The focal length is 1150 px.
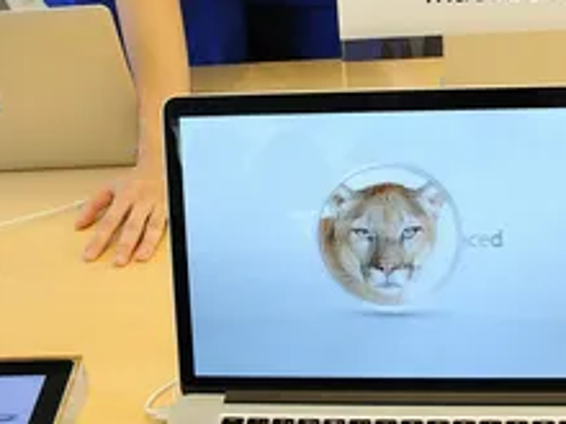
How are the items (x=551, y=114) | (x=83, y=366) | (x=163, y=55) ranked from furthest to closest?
(x=163, y=55) > (x=83, y=366) > (x=551, y=114)

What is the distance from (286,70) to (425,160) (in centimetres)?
93

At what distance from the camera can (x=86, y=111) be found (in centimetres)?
159

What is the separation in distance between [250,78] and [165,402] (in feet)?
2.86

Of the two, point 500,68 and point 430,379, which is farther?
point 500,68

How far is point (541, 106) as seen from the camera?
97cm

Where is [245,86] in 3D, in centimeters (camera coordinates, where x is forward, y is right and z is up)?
(182, -6, 20)

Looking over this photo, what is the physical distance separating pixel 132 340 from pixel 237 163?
0.29 meters

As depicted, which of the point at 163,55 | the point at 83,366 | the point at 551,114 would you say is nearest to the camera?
the point at 551,114

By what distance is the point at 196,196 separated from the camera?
3.33 feet

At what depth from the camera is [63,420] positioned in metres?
1.04

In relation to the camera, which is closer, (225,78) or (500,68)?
(500,68)

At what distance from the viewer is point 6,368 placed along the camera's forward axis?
1.08 m

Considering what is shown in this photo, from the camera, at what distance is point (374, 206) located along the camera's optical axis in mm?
1001

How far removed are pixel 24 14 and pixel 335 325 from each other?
2.25 ft

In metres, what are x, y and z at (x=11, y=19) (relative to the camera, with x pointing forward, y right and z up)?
(1.48, -0.34, 0.24)

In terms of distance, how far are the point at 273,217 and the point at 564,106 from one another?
0.27m

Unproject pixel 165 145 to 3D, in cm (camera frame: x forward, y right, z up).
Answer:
(102, -10, 6)

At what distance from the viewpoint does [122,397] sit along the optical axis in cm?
111

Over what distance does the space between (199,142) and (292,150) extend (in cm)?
8

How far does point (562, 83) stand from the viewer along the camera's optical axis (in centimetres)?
98

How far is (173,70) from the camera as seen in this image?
5.18ft

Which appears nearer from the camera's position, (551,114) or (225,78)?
(551,114)
